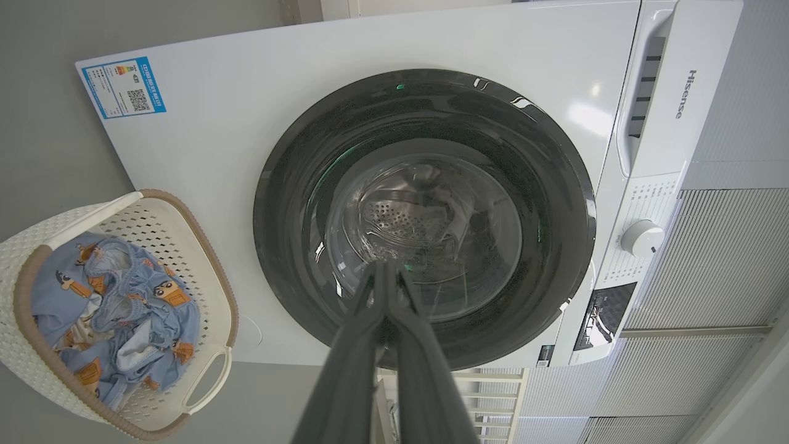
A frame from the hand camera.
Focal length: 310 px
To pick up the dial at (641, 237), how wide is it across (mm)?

51

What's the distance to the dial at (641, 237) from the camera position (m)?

0.410

